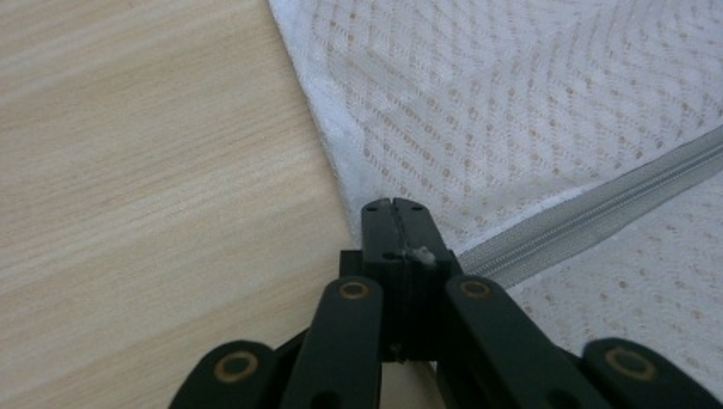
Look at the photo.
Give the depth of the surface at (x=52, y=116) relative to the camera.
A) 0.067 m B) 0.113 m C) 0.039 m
B
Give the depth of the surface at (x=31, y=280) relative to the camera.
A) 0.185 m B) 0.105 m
B
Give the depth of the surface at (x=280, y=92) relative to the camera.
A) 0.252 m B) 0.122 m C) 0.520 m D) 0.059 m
B
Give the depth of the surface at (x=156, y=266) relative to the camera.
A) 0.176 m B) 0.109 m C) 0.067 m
B
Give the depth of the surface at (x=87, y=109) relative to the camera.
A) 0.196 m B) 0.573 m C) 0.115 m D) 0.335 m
C
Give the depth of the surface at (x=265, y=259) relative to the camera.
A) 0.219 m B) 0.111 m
B
